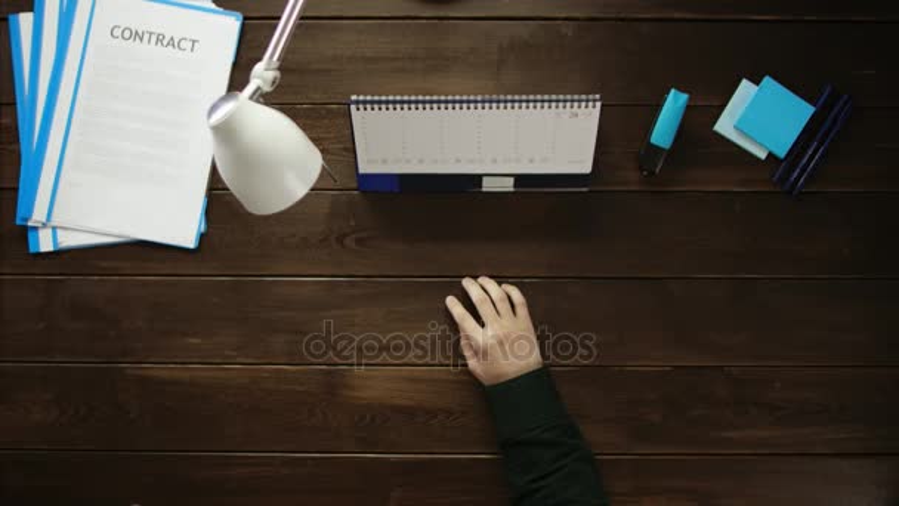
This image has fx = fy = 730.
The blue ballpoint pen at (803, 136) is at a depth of 976 mm.
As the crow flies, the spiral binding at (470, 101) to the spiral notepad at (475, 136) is 51 mm.
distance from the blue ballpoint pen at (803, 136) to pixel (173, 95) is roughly 841 mm
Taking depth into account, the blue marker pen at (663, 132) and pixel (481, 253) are 282 mm apart.
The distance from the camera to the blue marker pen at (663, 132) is 931 mm.
